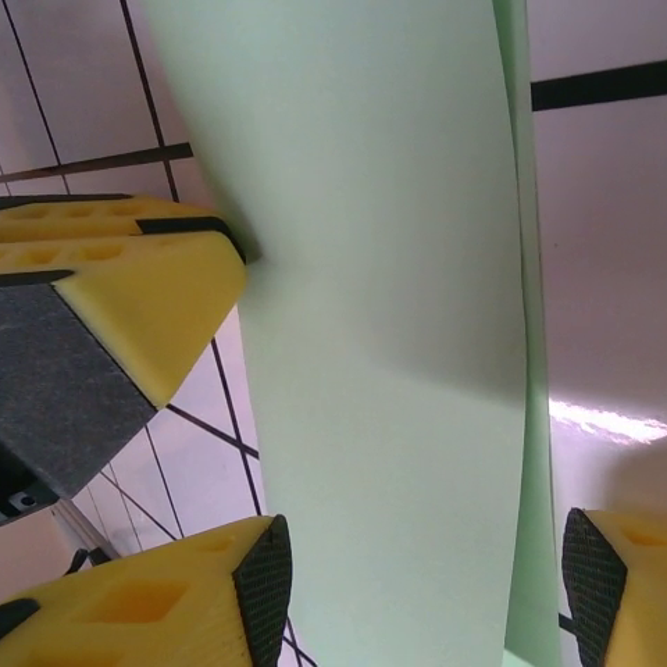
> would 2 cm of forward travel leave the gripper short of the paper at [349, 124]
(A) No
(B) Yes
B
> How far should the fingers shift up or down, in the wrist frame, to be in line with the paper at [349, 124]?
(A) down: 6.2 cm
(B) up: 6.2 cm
B
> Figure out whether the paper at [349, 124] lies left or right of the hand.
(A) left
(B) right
A
